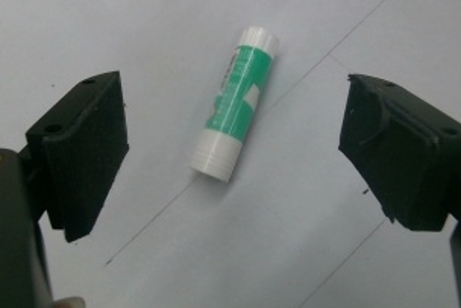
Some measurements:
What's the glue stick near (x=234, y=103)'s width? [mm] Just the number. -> 24
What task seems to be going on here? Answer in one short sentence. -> The gripper seems to be lining up to grasp an object lying on a white surface.
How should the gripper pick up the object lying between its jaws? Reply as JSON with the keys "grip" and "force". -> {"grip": "close the jaws across the narrow sides, near the middle of its length", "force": "gentle but firm, so it doesn't roll away or get crushed"}
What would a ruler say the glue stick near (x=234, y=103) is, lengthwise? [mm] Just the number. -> 95
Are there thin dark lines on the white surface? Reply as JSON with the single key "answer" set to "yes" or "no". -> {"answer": "yes"}
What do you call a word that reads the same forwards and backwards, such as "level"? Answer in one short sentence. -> A word like that is called a palindrome.
